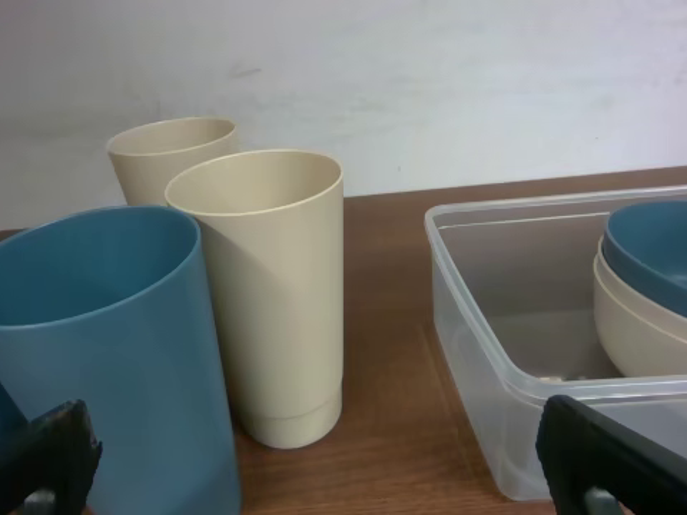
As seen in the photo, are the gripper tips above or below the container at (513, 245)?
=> Below
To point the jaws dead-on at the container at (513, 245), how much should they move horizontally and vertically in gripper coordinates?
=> Right: 5.8 inches / down: 3.0 inches
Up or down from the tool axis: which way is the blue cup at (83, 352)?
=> Down
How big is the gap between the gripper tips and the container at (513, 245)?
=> 12.1 inches
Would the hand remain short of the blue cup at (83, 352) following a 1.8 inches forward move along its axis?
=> Yes
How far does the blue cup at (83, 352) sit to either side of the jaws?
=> Left: 3.3 inches
